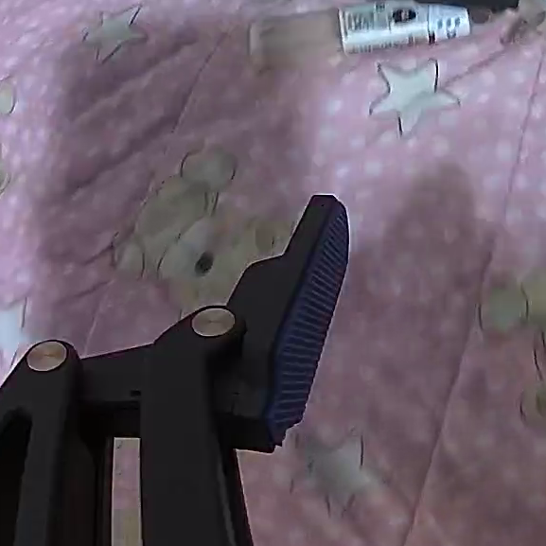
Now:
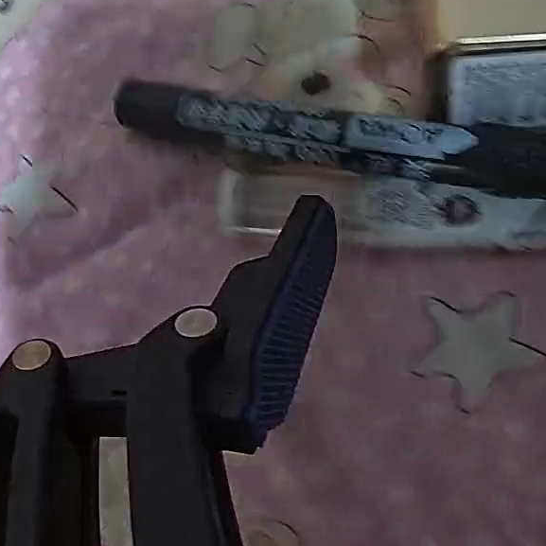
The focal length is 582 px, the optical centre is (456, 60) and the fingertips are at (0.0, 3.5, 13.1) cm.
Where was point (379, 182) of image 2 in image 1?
[354, 3]
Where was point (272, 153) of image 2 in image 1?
out of view
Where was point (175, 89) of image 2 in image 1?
out of view
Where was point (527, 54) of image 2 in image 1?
out of view
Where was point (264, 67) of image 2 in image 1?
out of view
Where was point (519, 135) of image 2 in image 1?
out of view
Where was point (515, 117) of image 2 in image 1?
out of view
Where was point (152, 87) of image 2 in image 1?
out of view
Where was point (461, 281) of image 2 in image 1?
[404, 56]
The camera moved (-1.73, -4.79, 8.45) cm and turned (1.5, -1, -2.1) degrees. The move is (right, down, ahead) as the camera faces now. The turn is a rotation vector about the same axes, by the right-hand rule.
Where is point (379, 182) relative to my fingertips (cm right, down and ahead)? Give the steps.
Match in image 1: (354, 3)
Lens distortion: small
Corrected for the turn = (354, 3) rotated by (-1.5, 1, 2.1) degrees = (367, 15)
Parallax in y = 15 − 182 = -167 px
Pixels from centre = 15 − 60 = -45 px
Depth = (focal length × move down − pixels from centre × move ahead) ÷ parallax = (582 × (-4.79) − (-45) × 8.45) ÷ (-167) = (-2787.78 − (-380.25)) ÷ (-167) = -2407.53 ÷ (-167) = 14.4 cm
Right of the camera = (x − centre x) × depth ÷ focal length = (379 − 456) × 14.4 ÷ 582 = -1.9 cm
Down from the camera = (y − centre y) × depth ÷ focal length = (182 − 60) × 14.4 ÷ 582 = 3.0 cm
From the fingertips = (right, down, depth) − fingertips = (-1.9, 3.0, 14.4) − (0.0, 3.5, 13.1) = (-1.9, -0.5, 1.3) cm
Between the fingers? maybe
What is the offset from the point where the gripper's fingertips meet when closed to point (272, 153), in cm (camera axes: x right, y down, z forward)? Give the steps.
Match in image 1: out of view, so can't triangulate
Depth by eye ≈ 13.0 cm
Right of the camera ≈ -4.3 cm
Down from the camera ≈ 2.2 cm
From the fingertips = (right, down, depth) − fingertips = (-4.3, 2.2, 13.0) − (0.0, 3.5, 13.1) = (-4.3, -1.3, -0.1) cm
Between the fingers? maybe
